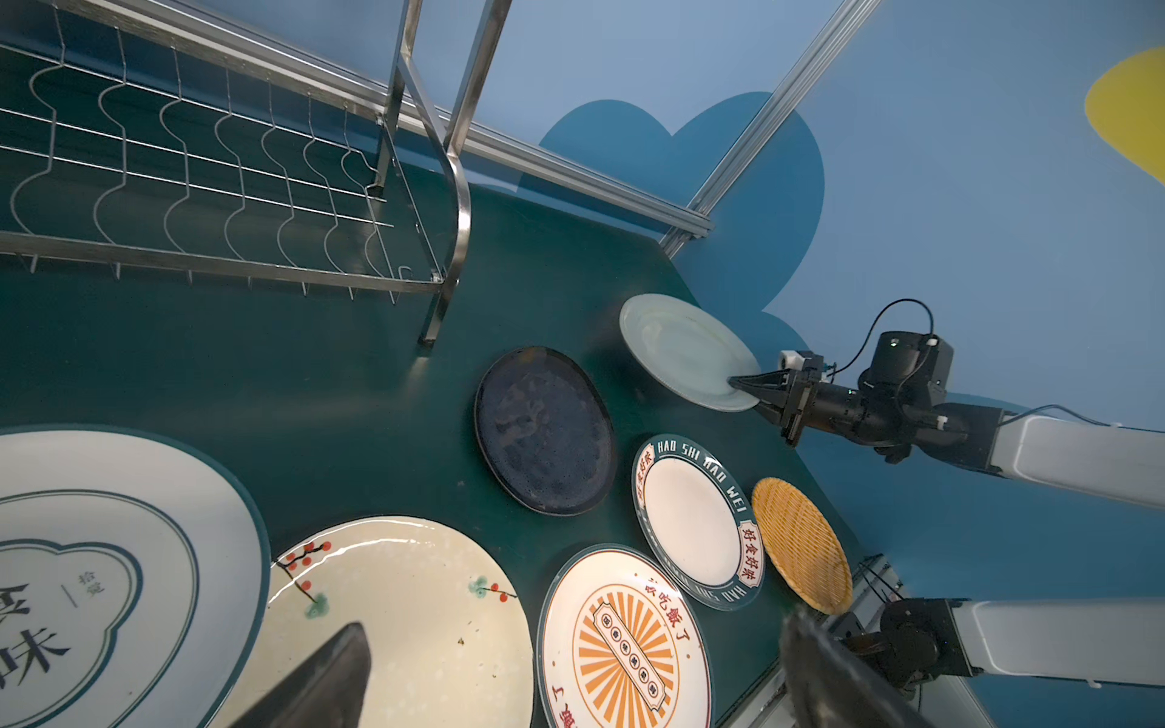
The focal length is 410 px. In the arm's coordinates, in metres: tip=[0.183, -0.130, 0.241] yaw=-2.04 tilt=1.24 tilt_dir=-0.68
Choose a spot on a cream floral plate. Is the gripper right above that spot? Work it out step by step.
Cream floral plate: at (398, 574)
Where the gripper would land: (370, 726)
Error right in the image ≈ -0.007 m, ignoring height (the point only appears right of the landing spot because of the viewpoint)
Error up in the image ≈ 0.080 m
Image right, in the arm's axes = (cos(yaw), sin(yaw)) = (cos(-2.04), sin(-2.04)) = (-0.452, -0.892)
Image up, in the arm's axes = (-sin(yaw), cos(yaw)) = (0.892, -0.452)
Move = error right · image right + error up · image up = -0.007 · (-0.452, -0.892) + 0.080 · (0.892, -0.452) = (0.075, -0.030) m
Goal = tip + move = (0.183, -0.130) + (0.075, -0.030) = (0.258, -0.160) m
Distance to move = √(0.075² + (-0.030)²) = 0.081 m
Lined up (within 0.02 m)? 0.081 ≥ 0.02, so no
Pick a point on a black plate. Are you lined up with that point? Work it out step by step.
Black plate: at (543, 428)
Where the gripper would land: (370, 726)
Error right in the image ≈ 0.099 m
Error up in the image ≈ 0.234 m
Image right, in the arm's axes = (cos(yaw), sin(yaw)) = (cos(-2.04), sin(-2.04)) = (-0.452, -0.892)
Image up, in the arm's axes = (-sin(yaw), cos(yaw)) = (0.892, -0.452)
Move = error right · image right + error up · image up = 0.099 · (-0.452, -0.892) + 0.234 · (0.892, -0.452) = (0.164, -0.194) m
Goal = tip + move = (0.183, -0.130) + (0.164, -0.194) = (0.347, -0.324) m
Distance to move = √(0.164² + (-0.194)²) = 0.254 m
Lined up (within 0.02 m)? 0.254 ≥ 0.02, so no
